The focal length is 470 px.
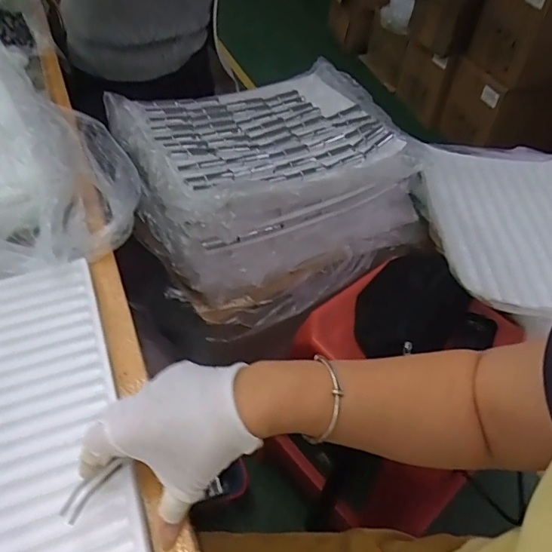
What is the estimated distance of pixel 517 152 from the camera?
102.8cm

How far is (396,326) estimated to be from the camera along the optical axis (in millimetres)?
742

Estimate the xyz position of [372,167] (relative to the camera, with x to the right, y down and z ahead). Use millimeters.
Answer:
(164, -183, 793)

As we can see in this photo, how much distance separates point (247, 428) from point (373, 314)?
1.538 feet

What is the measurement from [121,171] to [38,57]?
15.73 inches

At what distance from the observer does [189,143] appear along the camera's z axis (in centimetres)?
75.6

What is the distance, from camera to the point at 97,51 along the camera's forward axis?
0.877 m

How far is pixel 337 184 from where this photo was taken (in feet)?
2.532

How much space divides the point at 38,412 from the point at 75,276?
149mm

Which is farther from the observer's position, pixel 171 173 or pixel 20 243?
pixel 171 173

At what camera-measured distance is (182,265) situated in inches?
28.46

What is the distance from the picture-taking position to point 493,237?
0.843 metres

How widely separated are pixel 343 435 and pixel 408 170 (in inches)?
22.50

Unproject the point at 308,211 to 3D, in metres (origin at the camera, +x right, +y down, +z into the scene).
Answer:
(0.055, -0.110, 0.797)

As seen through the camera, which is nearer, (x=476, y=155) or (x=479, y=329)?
(x=479, y=329)

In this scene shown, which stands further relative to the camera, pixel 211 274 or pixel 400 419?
pixel 211 274

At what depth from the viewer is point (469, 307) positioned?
0.744m

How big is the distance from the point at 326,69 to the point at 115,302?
0.762 meters

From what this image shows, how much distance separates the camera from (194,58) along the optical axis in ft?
3.087

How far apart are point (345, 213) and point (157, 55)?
1.524 feet

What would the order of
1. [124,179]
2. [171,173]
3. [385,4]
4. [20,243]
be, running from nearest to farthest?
[20,243] < [124,179] < [171,173] < [385,4]

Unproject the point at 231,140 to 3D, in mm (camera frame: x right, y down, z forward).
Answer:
(-75, -230, 795)

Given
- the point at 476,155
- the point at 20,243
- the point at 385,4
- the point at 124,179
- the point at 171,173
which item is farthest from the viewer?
the point at 385,4
